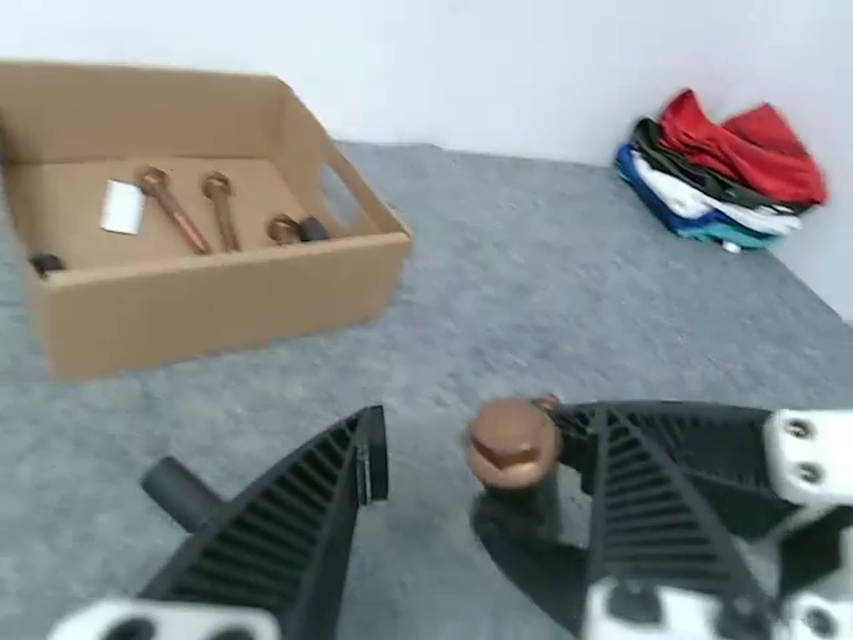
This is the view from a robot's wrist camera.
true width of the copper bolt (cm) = 2.1
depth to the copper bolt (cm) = 12.5
